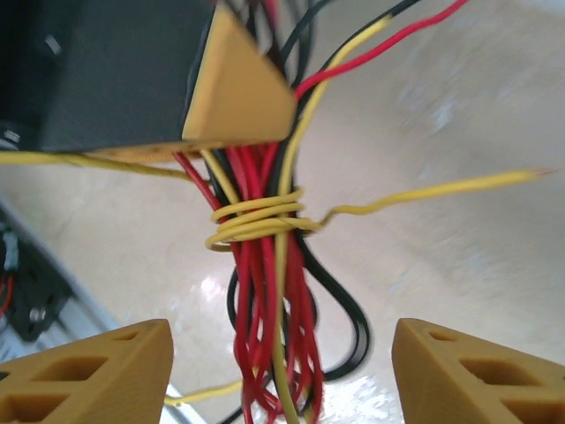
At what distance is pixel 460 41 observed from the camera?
259 mm

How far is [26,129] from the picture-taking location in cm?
8.5

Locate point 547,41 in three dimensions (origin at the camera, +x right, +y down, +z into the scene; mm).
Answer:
(187, -118, 242)

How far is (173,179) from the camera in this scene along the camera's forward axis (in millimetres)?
320

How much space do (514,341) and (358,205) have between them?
13.5cm

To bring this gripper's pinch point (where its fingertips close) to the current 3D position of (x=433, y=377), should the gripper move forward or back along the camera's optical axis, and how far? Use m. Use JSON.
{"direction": "back", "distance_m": 0.022}

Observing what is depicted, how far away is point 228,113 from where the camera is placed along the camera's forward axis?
0.311 feet

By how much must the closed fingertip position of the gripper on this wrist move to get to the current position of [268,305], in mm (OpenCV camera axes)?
(-4, -4, 15)

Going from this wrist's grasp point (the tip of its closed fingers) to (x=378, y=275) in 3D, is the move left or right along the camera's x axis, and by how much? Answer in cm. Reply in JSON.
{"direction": "right", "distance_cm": 7.1}

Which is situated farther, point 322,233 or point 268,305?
point 322,233

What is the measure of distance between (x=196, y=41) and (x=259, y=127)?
0.03 metres

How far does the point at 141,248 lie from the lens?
321mm

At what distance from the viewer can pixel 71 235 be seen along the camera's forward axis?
0.35m

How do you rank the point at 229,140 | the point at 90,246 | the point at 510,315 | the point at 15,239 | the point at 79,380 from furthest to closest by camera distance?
the point at 15,239
the point at 90,246
the point at 510,315
the point at 229,140
the point at 79,380

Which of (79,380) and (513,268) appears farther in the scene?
(513,268)

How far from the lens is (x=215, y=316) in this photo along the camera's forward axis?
29.0cm

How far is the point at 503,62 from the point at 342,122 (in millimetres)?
121

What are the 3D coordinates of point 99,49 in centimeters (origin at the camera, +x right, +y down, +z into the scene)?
(-4.5, -4.0, 8.5)

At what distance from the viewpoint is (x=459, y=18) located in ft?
0.86

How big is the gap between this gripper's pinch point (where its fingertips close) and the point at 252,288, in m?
0.02

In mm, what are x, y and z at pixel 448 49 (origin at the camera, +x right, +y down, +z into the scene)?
(128, -122, 261)

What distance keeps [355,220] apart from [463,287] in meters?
0.09

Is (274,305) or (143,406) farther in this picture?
(274,305)

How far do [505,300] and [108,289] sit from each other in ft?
1.07

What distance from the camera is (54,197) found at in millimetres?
362

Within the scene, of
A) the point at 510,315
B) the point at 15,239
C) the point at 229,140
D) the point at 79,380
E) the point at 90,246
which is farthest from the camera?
the point at 15,239

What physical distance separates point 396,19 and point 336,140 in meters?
0.11
